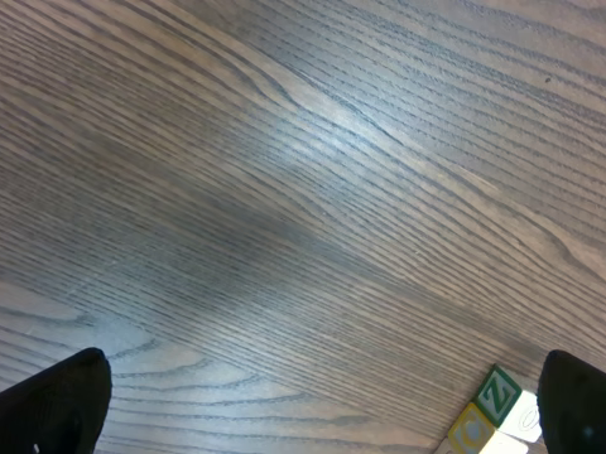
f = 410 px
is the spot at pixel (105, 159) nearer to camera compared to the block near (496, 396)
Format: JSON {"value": true}
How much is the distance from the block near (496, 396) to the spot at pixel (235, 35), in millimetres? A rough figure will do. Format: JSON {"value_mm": 259}
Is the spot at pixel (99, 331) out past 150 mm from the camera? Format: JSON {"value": true}
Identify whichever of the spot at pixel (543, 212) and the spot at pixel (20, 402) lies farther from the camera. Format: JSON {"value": "spot at pixel (543, 212)"}
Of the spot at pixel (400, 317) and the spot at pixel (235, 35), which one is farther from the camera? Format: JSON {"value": "spot at pixel (400, 317)"}
